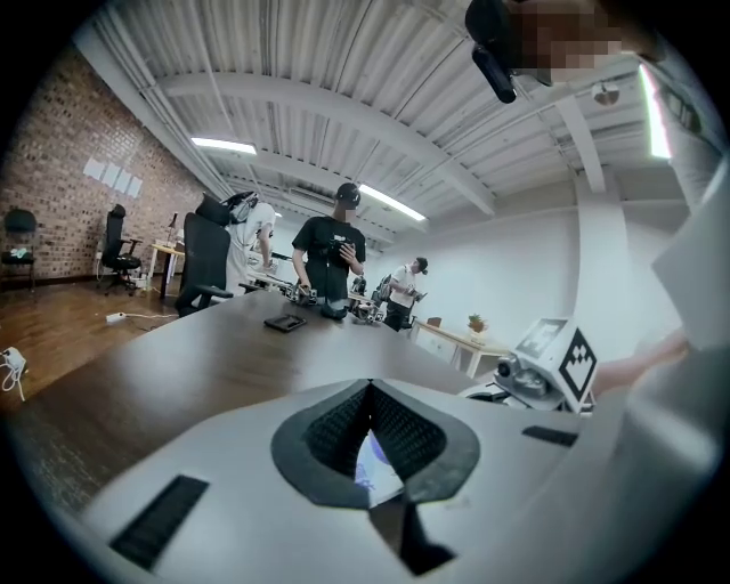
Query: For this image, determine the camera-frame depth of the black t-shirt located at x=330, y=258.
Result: 1.08 m.
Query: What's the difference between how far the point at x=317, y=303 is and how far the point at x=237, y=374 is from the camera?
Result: 0.82 m.
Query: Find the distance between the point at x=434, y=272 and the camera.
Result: 3.32 m.
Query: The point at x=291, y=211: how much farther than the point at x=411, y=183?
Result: 2.10 m.
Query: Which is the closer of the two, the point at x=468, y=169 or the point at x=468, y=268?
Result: The point at x=468, y=169.
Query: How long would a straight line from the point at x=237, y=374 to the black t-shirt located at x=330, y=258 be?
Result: 0.93 m.
